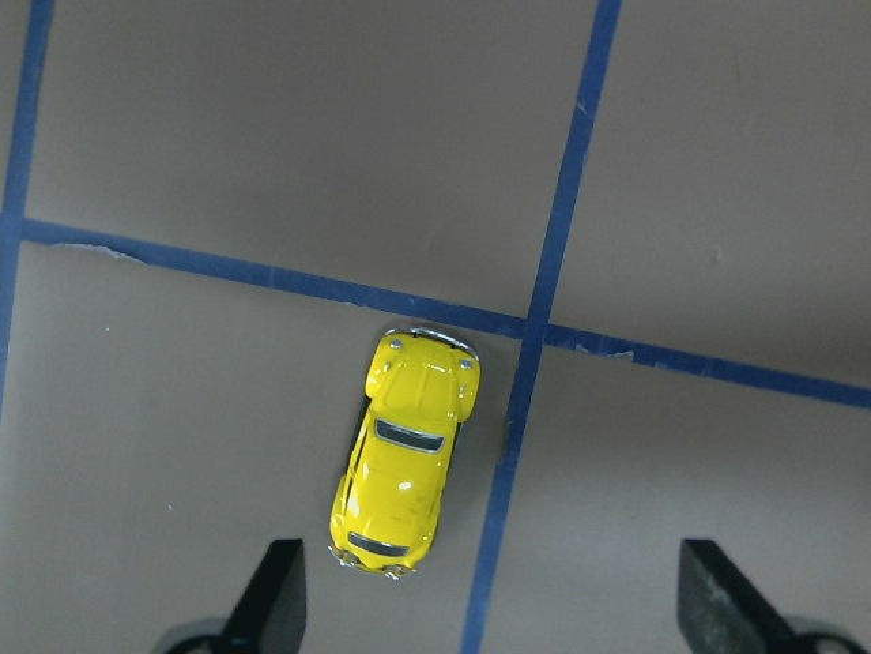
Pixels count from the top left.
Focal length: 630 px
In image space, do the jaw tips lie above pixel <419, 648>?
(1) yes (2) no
(1) yes
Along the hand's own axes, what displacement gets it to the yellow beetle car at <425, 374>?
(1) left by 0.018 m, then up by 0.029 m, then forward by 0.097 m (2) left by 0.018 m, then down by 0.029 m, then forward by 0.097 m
(1) left by 0.018 m, then up by 0.029 m, then forward by 0.097 m
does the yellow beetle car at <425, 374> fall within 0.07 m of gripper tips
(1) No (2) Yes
(1) No
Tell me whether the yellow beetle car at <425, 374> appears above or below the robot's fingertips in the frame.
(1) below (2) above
(2) above
